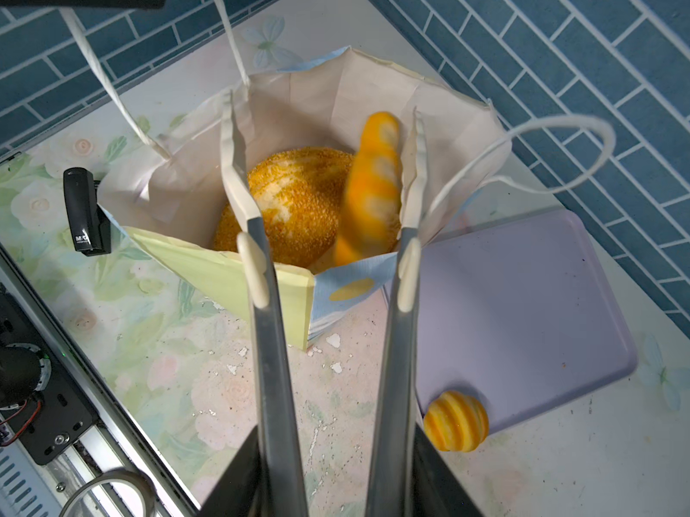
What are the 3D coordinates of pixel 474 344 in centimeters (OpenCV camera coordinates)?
(19.4, 12.2, 44.6)

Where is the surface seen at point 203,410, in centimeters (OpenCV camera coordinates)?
(-18.4, 18.5, 36.2)

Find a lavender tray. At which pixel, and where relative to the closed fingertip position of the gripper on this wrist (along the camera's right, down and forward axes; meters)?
(515,303), offset (0.275, 0.015, 0.384)

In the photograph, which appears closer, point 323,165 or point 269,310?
point 269,310

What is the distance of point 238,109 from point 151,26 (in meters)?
0.424

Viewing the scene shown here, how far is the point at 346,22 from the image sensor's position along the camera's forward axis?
1.867ft

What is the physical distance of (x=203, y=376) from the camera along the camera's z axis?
372 mm

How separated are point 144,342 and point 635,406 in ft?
2.454

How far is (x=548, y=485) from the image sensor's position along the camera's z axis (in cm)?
42.2

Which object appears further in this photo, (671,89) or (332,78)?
(671,89)

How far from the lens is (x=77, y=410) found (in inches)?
12.88

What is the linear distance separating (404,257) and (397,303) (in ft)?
0.051

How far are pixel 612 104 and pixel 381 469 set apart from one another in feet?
1.847

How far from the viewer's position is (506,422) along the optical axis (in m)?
0.428

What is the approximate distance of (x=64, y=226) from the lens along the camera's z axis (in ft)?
1.263

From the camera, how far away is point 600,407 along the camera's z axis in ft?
1.532

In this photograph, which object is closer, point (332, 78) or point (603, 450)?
point (332, 78)

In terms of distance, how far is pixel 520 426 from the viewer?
43.5 centimetres
